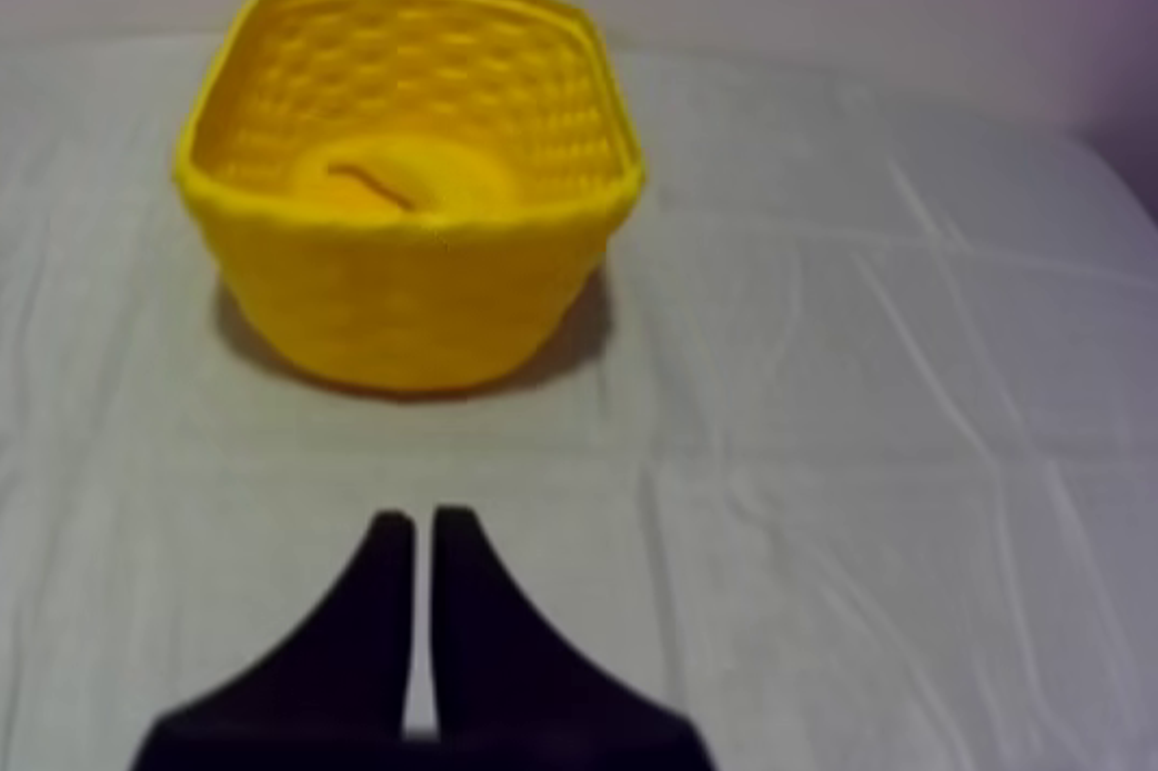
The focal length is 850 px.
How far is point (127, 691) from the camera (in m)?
0.268
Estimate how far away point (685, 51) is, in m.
0.596
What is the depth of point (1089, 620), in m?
0.308
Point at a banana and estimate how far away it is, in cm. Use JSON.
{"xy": [387, 181], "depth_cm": 45.8}
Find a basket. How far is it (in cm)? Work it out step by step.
Position in the image: (409, 300)
Edge pixels: (177, 183), (644, 183)
Apparent span = 644 - 177 = 467 px
True span ≈ 17.0 cm
Distance from the camera = focal length · true span / apparent span = 850 · 17.0 / 467 = 30.9 cm
